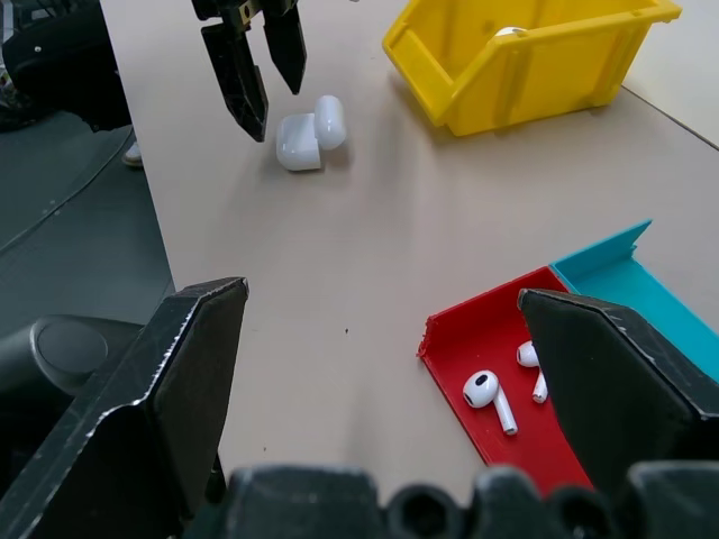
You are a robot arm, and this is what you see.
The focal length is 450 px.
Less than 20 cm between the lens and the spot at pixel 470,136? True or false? false
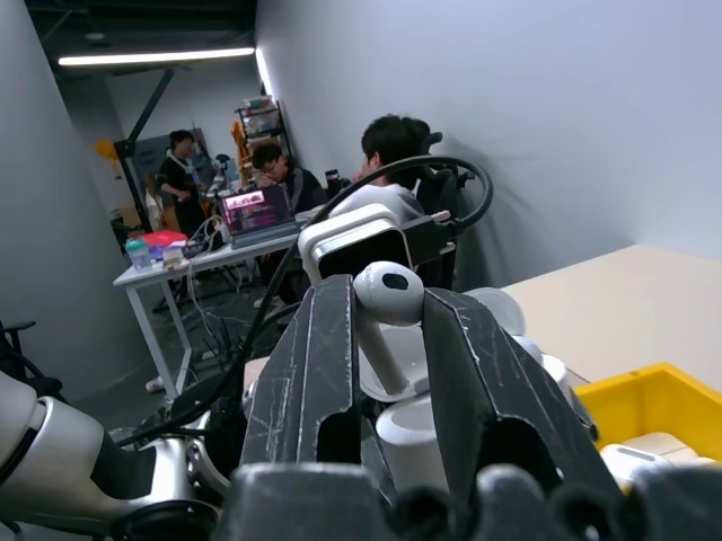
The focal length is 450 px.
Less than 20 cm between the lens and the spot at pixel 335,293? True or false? true
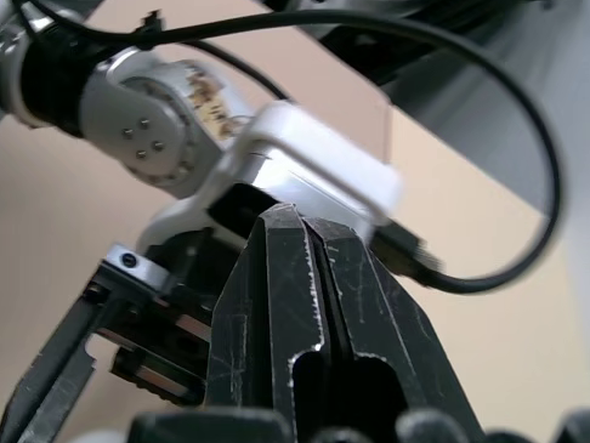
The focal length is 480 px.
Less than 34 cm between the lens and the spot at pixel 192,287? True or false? true
